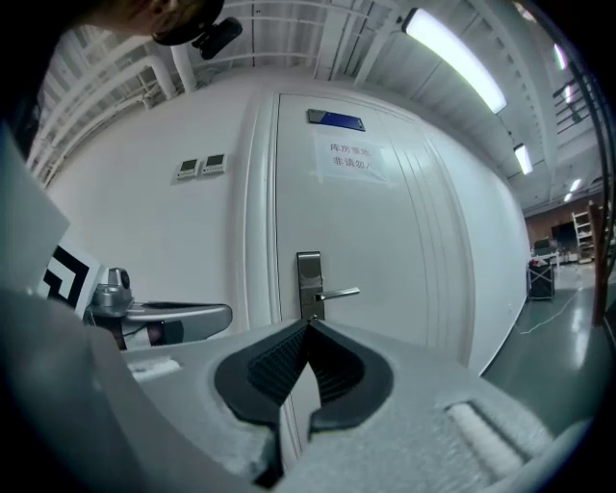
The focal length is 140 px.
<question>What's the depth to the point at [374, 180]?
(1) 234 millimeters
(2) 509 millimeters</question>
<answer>2</answer>
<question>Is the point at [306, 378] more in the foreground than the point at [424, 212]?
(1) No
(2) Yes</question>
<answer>2</answer>
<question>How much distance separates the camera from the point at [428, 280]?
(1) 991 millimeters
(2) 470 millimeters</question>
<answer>2</answer>
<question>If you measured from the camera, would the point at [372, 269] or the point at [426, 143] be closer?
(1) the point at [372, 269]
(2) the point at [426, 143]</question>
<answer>1</answer>
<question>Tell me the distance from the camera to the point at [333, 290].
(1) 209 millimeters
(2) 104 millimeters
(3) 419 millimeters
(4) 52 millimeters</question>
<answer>3</answer>
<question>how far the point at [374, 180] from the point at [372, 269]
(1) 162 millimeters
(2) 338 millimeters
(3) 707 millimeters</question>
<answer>2</answer>
